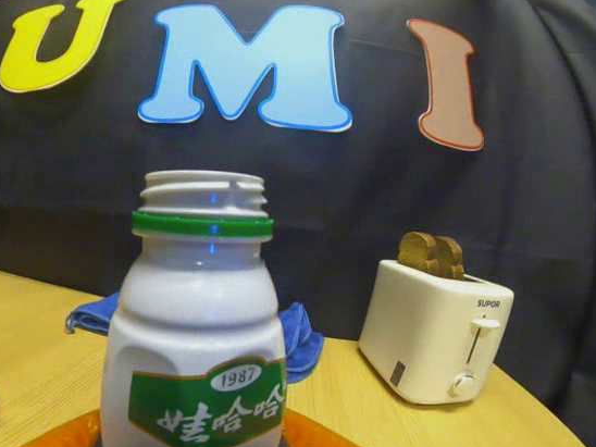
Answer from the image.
(1) how far behind the point at (456, 332), depth-wise, is the point at (107, 319)?
Solution: Approx. 58 millimetres.
(2) nearer the camera? the point at (20, 355) or the point at (207, 412)
Solution: The point at (207, 412).
(3) Where in the image do you see the wooden table, and how far from the camera (in millimeters)?
Solution: (32, 381), 221 millimetres
(4) Find the white toaster. Give the pixel, then the depth in millimeters.
Solution: (434, 330), 331 millimetres
